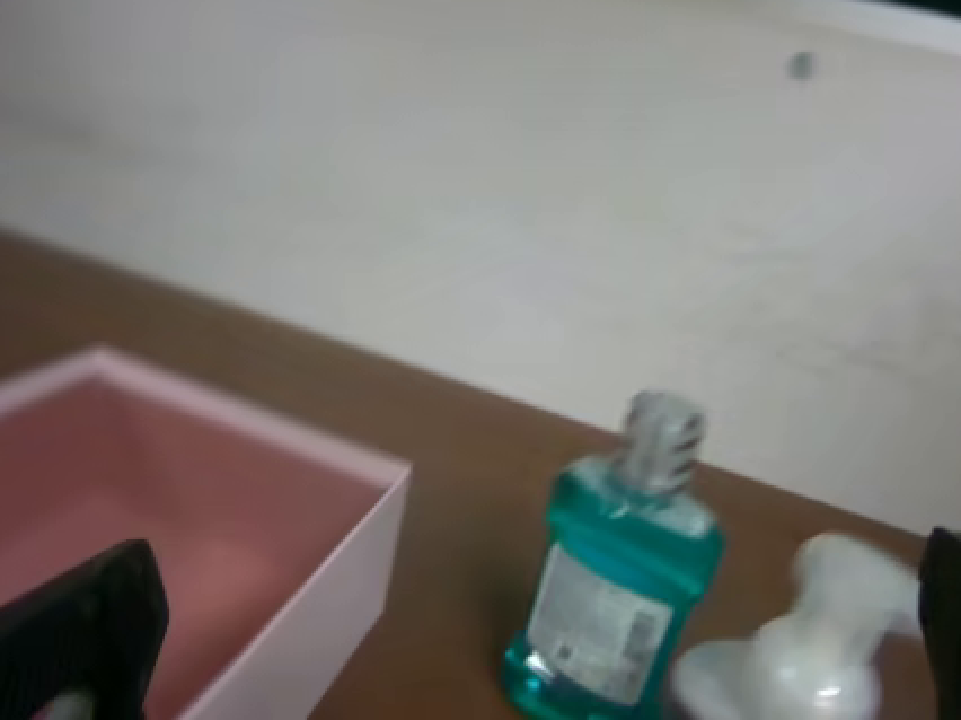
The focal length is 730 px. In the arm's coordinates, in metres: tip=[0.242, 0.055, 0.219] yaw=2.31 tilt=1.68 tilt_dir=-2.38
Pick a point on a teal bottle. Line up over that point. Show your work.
Teal bottle: pixel (637, 540)
Spot straight below the gripper: below the image
Error right in the image ≈ 0.072 m
Error up in the image ≈ 0.177 m
Image right, in the arm's axes = (cos(yaw), sin(yaw)) = (cos(2.31), sin(2.31)) = (-0.674, 0.739)
Image up, in the arm's axes = (-sin(yaw), cos(yaw)) = (-0.739, -0.674)
Move = error right * image right + error up * image up = 0.072 * (-0.674, 0.739) + 0.177 * (-0.739, -0.674) = (-0.179, -0.066) m
New position = tip + move = (0.242, 0.055) + (-0.179, -0.066) = (0.063, -0.011) m
Distance to move = sqrt((-0.179)^2 + (-0.066)^2) = 0.191 m
Lined up already (within 0.02 m)? 0.191 >= 0.02, so no
